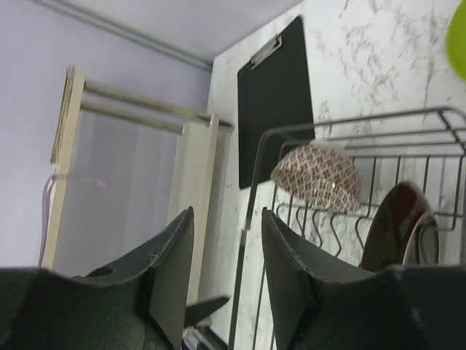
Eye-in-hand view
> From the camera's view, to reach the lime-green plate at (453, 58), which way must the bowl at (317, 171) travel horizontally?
right
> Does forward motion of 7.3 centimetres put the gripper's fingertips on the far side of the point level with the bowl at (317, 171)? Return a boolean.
false
